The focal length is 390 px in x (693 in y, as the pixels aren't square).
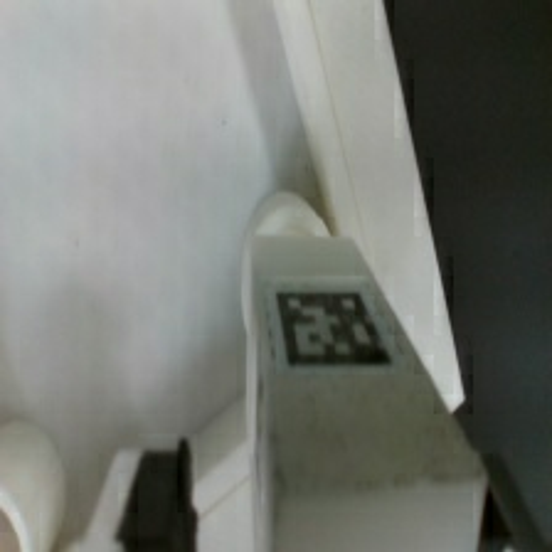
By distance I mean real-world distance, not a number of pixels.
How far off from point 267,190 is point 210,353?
42 millimetres

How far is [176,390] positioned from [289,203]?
0.063 meters

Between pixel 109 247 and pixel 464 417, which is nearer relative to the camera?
pixel 109 247

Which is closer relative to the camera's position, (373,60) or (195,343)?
(373,60)

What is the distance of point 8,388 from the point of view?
148mm

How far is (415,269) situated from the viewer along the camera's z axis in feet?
0.424

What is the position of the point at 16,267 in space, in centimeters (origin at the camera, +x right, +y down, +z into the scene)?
(-9.7, -0.1, 14.3)

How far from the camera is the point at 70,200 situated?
0.142 m

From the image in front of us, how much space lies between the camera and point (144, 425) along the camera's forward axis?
0.507ft

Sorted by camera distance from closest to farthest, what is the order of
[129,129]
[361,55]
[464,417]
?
[361,55]
[129,129]
[464,417]

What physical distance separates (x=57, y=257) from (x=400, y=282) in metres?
0.123

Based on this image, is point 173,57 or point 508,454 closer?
point 173,57

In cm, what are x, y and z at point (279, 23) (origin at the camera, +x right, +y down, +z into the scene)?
(0.0, -5.0, 14.0)

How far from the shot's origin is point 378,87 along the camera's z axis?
0.397ft

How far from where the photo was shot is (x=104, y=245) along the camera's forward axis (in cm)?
14.5

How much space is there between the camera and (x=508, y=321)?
6.39 inches

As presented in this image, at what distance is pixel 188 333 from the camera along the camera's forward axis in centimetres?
15.2

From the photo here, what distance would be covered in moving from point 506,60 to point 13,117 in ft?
0.596

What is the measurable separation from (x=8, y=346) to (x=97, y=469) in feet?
0.137

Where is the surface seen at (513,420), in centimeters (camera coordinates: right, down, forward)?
(10.0, 3.6, 16.8)

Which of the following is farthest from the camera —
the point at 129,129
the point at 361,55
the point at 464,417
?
the point at 464,417

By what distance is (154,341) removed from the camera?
0.495 ft

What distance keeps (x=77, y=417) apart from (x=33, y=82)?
7.1 cm
